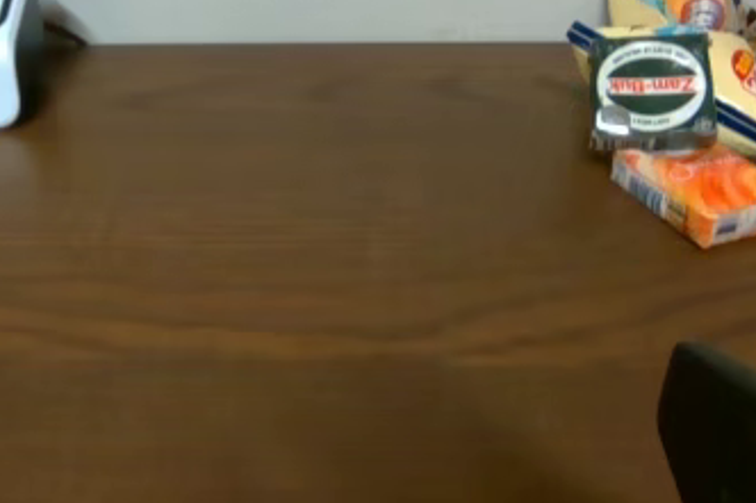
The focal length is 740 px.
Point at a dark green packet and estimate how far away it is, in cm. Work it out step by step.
Position in the image: (652, 92)
Edge pixels: (653, 37), (653, 149)
Apparent size = 149 − 37 = 112 px
Physical size ≈ 6.6 cm
Distance = focal length × physical size / apparent size = 740 × 6.6 / 112 = 43.6 cm
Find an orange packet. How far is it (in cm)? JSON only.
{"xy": [709, 192], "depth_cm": 37.7}
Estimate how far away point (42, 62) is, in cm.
58.8
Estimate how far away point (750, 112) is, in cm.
41.3
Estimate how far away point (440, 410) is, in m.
0.299
